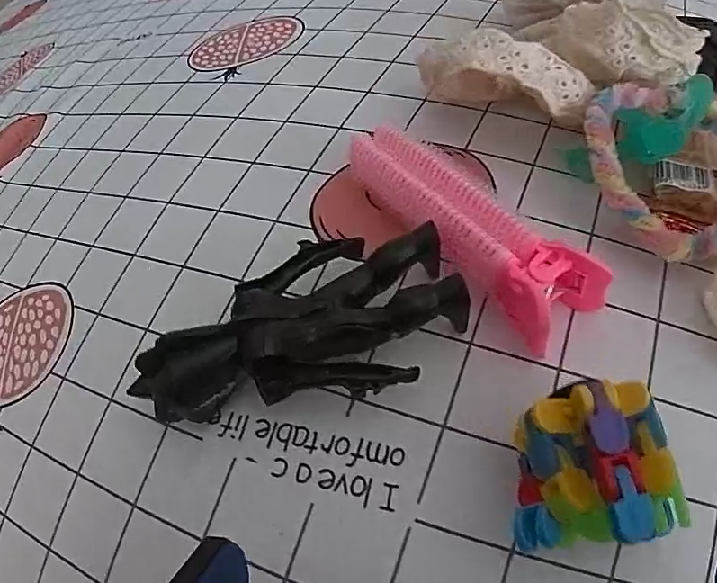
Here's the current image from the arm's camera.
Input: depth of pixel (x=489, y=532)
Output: ~5.5 in
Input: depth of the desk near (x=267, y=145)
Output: ~9.8 in
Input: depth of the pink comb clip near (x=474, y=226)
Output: ~6.7 in
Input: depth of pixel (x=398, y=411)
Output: ~6.5 in
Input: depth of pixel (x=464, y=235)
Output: ~6.7 in
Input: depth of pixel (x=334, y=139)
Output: ~9.5 in
